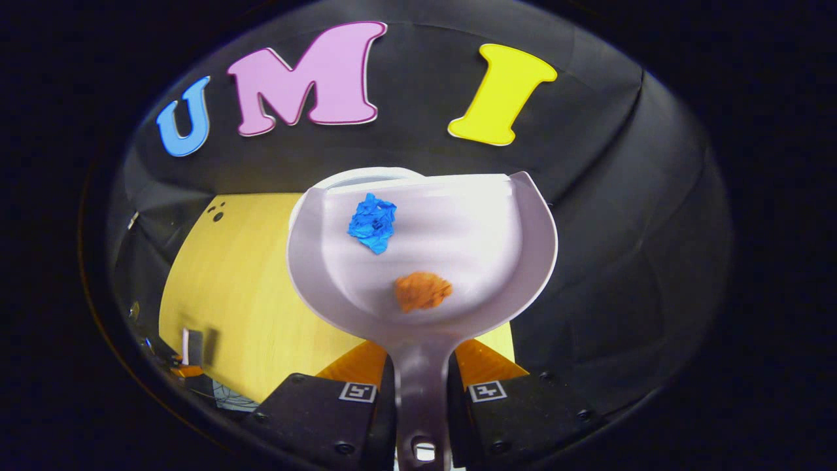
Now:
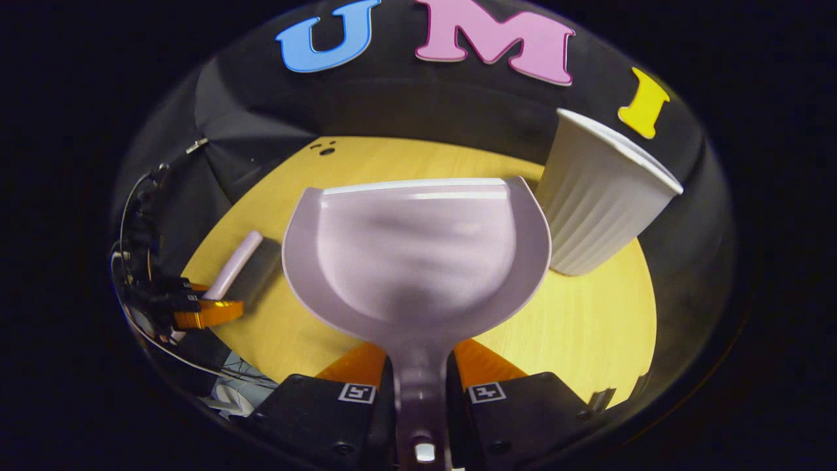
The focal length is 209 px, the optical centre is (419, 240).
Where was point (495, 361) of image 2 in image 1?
on the gripper
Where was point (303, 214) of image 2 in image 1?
moved
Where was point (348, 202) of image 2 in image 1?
moved
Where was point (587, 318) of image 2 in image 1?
hidden
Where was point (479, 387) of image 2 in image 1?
on the gripper
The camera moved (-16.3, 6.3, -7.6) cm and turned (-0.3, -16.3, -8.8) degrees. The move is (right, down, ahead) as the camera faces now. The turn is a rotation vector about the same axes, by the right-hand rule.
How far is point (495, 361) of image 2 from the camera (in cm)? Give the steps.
In image 1: it moves with the camera, so can't triangulate
Depth by eye ≈ 8.8 cm
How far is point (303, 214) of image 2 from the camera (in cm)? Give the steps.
In image 1: it moved, so can't triangulate
Depth by eye ≈ 16.0 cm
